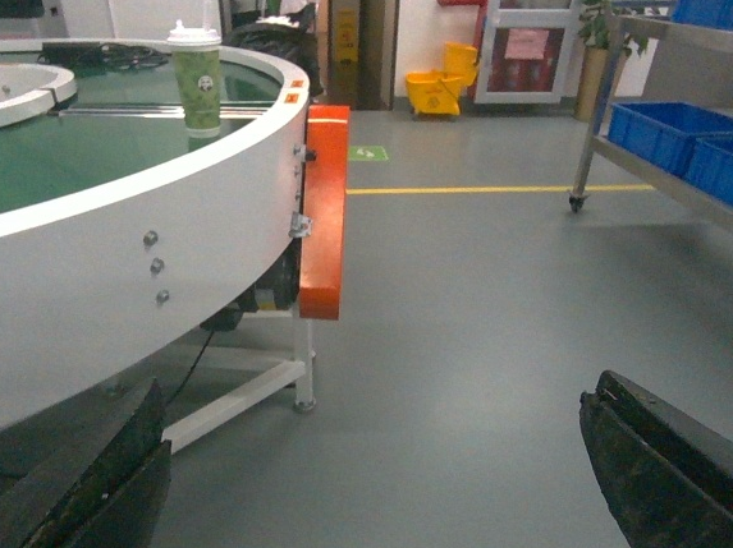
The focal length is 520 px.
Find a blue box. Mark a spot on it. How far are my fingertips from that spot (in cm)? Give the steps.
Where the fingertips would meet: at (380, 385), depth ≈ 10.0 cm
Blue box: at (711, 165), depth ≈ 175.9 cm
Forward = object depth − fingertip depth = 175.9 − 10.0 = 165.9 cm
Right of the fingertips ≈ 127.5 cm
Down from the fingertips ≈ -37.7 cm
Total distance = √(forward² + right² + down²) = √(165.9² + 127.5² + (-37.7)²) = 212.6 cm
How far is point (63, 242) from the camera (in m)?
0.568
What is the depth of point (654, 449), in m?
0.087
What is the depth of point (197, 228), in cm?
71.3
